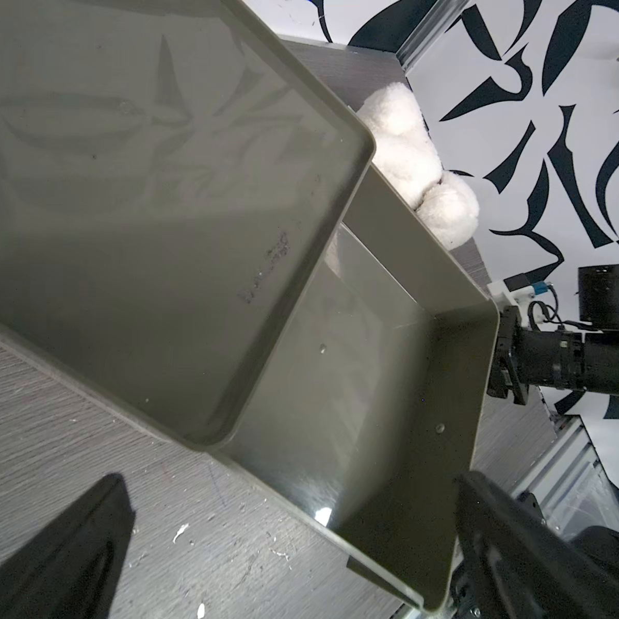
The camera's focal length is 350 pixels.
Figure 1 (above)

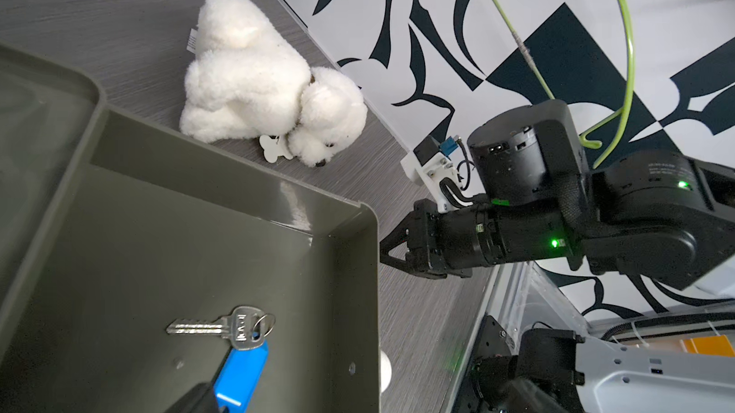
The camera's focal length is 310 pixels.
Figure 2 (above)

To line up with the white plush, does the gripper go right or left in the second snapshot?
left

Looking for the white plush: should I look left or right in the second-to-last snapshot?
right

